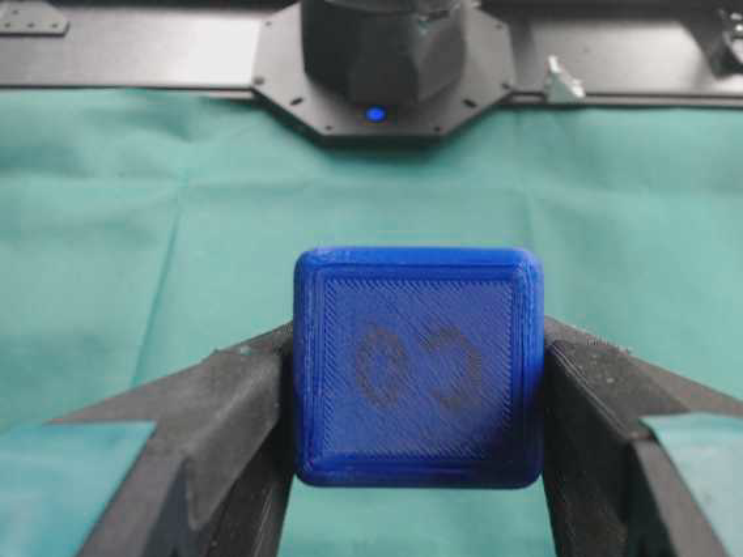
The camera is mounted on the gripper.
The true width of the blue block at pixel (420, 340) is 4.2 cm.
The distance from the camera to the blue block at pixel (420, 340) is 14.0 cm.
